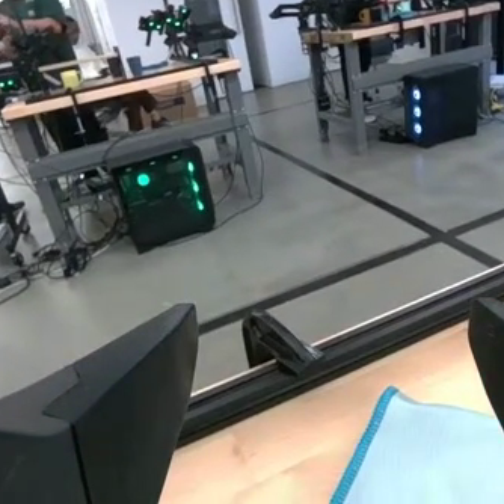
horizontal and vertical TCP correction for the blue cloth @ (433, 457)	Right: 0.073 metres; down: 0.156 metres.
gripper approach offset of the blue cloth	0.119 metres.
